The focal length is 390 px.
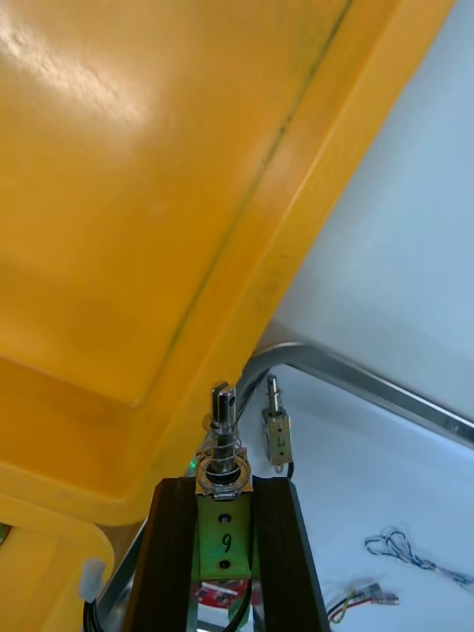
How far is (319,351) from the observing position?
196mm

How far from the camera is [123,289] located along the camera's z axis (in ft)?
0.678

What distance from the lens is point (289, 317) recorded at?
0.726ft

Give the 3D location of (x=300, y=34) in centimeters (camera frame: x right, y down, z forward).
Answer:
(3.4, -12.7, 17.9)

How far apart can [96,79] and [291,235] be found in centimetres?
12.0

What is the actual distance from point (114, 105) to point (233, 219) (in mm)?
78

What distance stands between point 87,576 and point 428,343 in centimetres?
21.9

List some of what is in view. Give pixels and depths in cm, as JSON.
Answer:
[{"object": "yellow bin", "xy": [148, 198], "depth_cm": 19.4}, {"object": "metal tray", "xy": [396, 395], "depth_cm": 20.7}]

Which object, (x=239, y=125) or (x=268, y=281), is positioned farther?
(x=239, y=125)

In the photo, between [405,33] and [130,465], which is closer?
[405,33]

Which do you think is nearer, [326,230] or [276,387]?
[326,230]

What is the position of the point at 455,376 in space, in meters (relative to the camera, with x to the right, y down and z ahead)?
(0.145, 0.045, 0.244)

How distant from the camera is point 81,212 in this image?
0.633 ft

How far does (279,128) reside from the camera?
0.624 ft

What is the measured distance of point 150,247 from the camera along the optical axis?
20.1 centimetres

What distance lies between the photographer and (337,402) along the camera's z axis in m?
0.240

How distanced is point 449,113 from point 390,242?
0.231 feet

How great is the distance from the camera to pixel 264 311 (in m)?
0.147
